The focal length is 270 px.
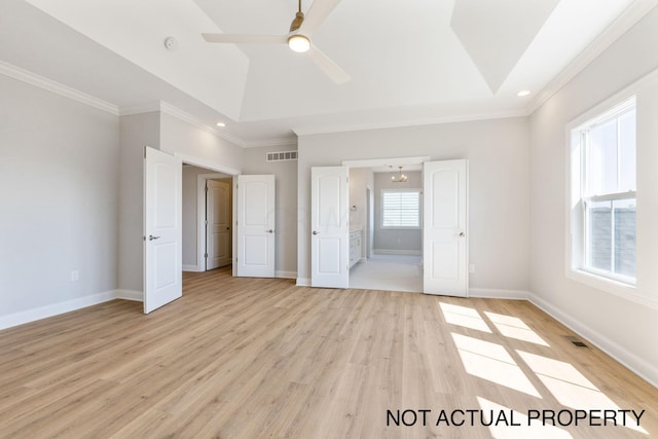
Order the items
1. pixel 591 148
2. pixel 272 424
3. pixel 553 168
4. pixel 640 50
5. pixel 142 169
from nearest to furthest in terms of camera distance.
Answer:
pixel 272 424 < pixel 640 50 < pixel 591 148 < pixel 553 168 < pixel 142 169

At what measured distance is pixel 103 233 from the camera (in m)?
3.96

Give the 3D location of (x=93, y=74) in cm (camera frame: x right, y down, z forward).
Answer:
(-273, -168, 312)

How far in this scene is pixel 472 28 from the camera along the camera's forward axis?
2.93 metres

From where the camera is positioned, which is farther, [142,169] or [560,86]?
[142,169]

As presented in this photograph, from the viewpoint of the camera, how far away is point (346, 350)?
2.49 meters

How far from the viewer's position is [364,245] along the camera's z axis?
788 centimetres

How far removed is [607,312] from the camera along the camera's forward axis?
2424 millimetres

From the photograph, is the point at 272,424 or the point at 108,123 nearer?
the point at 272,424

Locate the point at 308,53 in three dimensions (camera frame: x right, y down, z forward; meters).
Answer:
(-0.18, -1.48, 2.40)

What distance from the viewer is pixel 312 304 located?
151 inches

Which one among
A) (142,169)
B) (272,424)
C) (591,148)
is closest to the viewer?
(272,424)

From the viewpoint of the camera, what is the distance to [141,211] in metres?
4.03

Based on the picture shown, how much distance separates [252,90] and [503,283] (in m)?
4.91

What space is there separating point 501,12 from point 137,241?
5.27m

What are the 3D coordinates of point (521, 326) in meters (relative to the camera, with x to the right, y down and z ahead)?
(2.17, 1.20, 3.03)

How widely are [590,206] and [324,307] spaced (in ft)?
10.6

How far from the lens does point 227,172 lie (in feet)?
17.6

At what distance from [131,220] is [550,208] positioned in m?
5.85

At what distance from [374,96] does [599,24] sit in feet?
7.49

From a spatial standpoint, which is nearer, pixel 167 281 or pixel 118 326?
pixel 118 326

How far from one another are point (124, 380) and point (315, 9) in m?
3.02

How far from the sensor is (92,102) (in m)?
3.75
